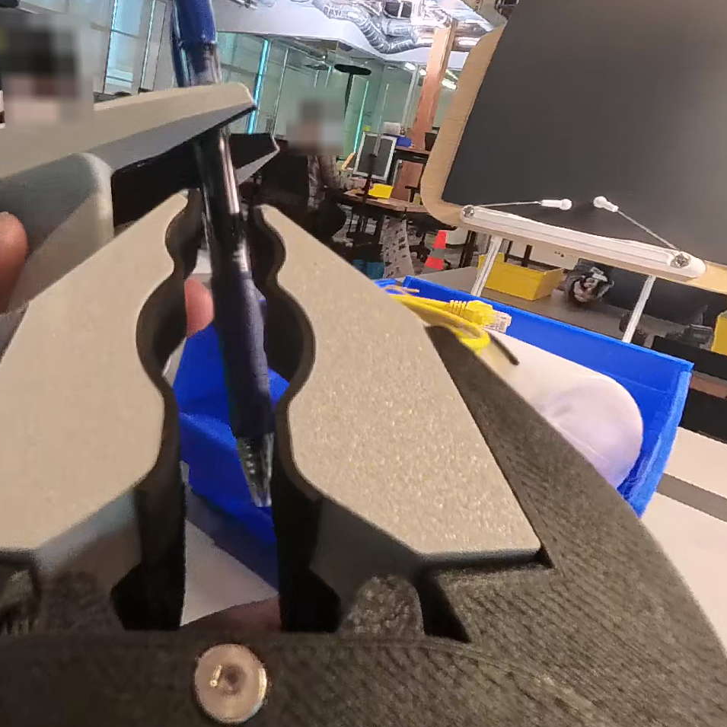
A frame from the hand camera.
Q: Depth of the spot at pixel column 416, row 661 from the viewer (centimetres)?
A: 5.9cm or so.
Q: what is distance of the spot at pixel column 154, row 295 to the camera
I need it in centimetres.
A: Roughly 9.4cm.
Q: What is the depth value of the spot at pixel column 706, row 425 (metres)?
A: Approximately 1.747m.
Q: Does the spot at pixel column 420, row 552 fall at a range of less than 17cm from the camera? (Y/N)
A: Y
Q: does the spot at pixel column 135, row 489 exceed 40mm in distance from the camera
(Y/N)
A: Y
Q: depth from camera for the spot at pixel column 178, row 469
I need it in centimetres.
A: Approximately 7.7cm.
